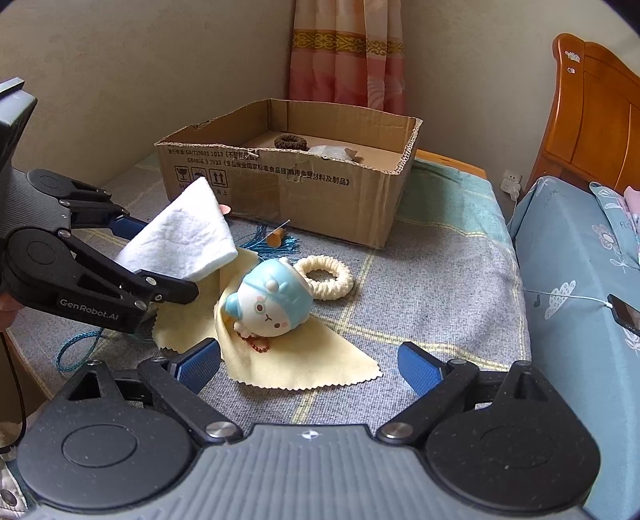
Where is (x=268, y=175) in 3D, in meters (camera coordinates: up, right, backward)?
(0.084, -0.036, -0.242)

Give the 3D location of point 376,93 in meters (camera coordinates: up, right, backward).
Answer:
(0.542, 0.197, -0.756)

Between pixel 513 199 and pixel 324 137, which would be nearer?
pixel 324 137

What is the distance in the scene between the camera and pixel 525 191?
3.073ft

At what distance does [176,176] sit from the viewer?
0.281m

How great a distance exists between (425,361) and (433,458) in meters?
0.078

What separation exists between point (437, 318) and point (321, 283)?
9.1cm

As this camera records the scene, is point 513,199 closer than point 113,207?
No

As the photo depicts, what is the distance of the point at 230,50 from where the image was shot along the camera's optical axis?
1.692 ft

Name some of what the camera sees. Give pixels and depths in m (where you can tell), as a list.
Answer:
- grey blanket (440, 288): 0.227 m
- cream hair tie (326, 280)
- small round toy (272, 304): 0.167 m
- cardboard box (304, 188): 0.239 m
- pink curtain (348, 52): 0.667 m
- pale yellow cloth (304, 360): 0.179 m

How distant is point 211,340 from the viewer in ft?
0.427

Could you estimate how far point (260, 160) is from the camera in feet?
0.768

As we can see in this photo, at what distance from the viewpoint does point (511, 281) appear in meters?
0.232

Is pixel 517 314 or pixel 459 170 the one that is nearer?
pixel 517 314

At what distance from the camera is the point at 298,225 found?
0.878 ft

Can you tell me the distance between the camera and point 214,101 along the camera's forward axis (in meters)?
0.549

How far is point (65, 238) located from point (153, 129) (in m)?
0.419

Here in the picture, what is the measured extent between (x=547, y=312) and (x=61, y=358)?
0.884m
